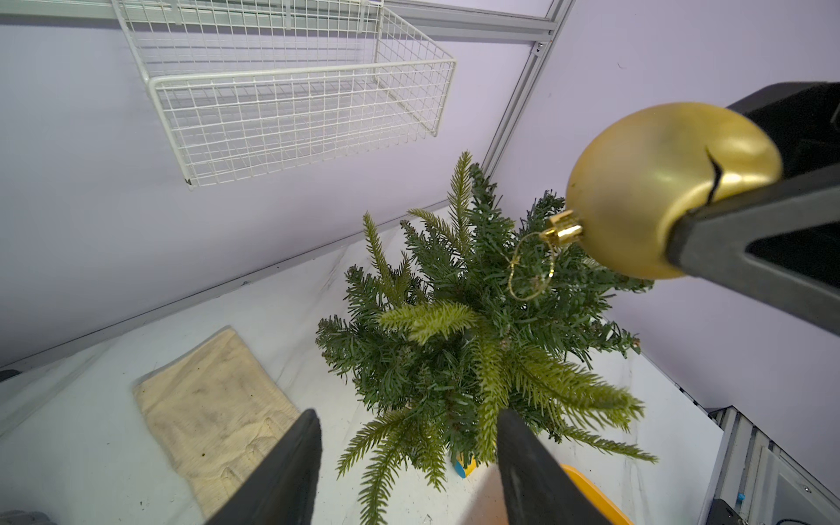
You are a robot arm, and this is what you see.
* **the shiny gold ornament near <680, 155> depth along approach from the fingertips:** 3 centimeters
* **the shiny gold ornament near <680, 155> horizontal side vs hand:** right
